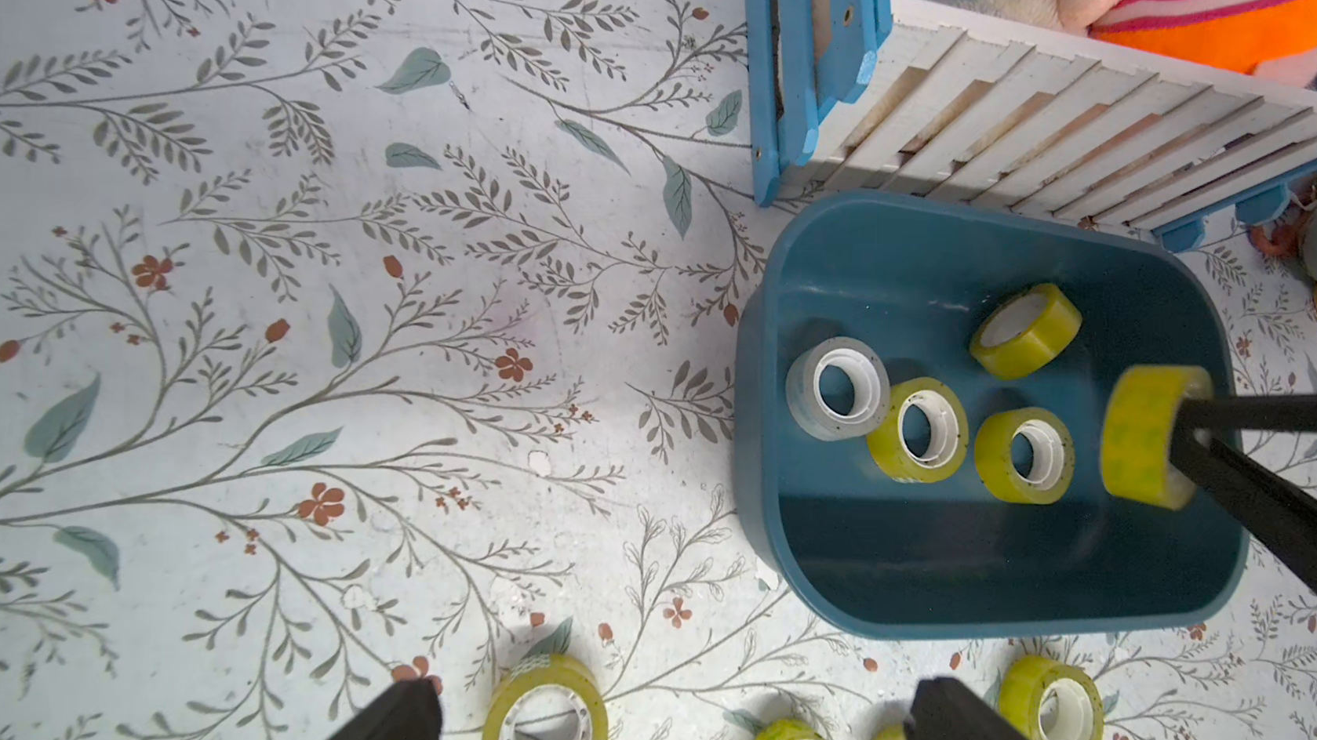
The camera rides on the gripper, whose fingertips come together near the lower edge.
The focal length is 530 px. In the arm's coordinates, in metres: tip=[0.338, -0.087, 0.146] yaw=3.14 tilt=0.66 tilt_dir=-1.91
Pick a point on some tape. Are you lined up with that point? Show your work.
Tape: pixel (546, 721)
Where the gripper would land if lowered straight down: (608, 580)
Gap right in the picture ≈ -0.025 m
Gap up in the picture ≈ -0.053 m
Picture right, in the arm's axes = (cos(yaw), sin(yaw)) = (cos(3.14), sin(3.14)) = (-1.000, 0.002)
Picture up, in the arm's axes = (-sin(yaw), cos(yaw)) = (-0.002, -1.000)
Move = gap right × picture right + gap up × picture up = -0.025 × (-1.000, 0.002) + (-0.053) × (-0.002, -1.000) = (0.025, 0.053) m
Goal = tip + move = (0.338, -0.087) + (0.025, 0.053) = (0.363, -0.034) m
Length of the move = √(0.025² + 0.053²) = 0.059 m
Lined up (within 0.02 m)? 0.059 ≥ 0.02, so no
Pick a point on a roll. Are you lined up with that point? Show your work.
Roll: pixel (1042, 483)
Where the gripper would land if lowered straight down: (608, 580)
Gap right in the picture ≈ 0.228 m
Gap up in the picture ≈ 0.039 m
Picture right, in the arm's axes = (cos(yaw), sin(yaw)) = (cos(3.14), sin(3.14)) = (-1.000, 0.002)
Picture up, in the arm's axes = (-sin(yaw), cos(yaw)) = (-0.002, -1.000)
Move = gap right × picture right + gap up × picture up = 0.228 × (-1.000, 0.002) + 0.039 × (-0.002, -1.000) = (-0.228, -0.039) m
Goal = tip + move = (0.338, -0.087) + (-0.228, -0.039) = (0.110, -0.126) m
Length of the move = √((-0.228)² + (-0.039)²) = 0.231 m
Lined up (within 0.02 m)? 0.231 ≥ 0.02, so no
